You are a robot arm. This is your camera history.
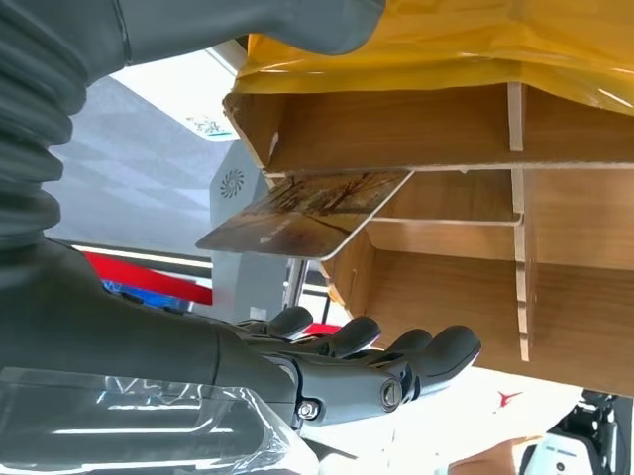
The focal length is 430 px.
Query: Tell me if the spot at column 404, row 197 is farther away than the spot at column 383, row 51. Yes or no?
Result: Yes
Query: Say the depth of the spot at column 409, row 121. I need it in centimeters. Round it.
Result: 15 cm
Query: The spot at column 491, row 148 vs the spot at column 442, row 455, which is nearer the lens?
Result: The spot at column 491, row 148
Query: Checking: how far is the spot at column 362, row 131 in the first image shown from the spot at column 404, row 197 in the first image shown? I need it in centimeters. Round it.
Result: 3 cm
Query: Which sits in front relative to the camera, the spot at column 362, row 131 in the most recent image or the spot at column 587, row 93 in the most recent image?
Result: The spot at column 587, row 93 in the most recent image
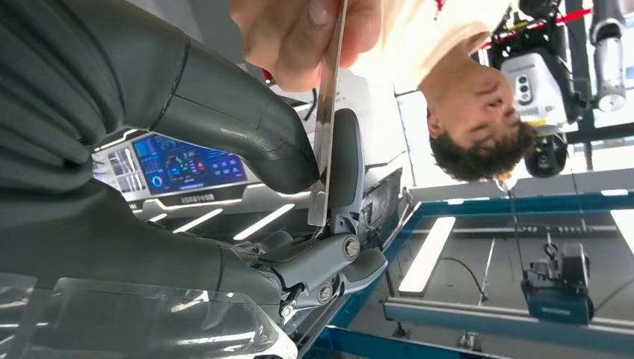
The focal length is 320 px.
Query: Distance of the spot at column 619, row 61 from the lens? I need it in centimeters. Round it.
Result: 128 cm
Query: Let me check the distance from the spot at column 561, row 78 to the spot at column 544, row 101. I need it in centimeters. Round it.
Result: 13 cm
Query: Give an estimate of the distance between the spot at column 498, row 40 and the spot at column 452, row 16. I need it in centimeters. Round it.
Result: 122 cm
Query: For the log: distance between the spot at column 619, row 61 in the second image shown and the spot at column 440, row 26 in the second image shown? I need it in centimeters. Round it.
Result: 117 cm
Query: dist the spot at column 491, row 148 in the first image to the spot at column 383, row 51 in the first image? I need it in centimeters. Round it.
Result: 4 cm
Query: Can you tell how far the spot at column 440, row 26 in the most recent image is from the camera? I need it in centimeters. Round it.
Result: 64 cm
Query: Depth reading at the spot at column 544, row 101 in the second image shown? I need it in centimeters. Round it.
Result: 141 cm
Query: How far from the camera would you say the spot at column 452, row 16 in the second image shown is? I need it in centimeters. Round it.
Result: 63 cm
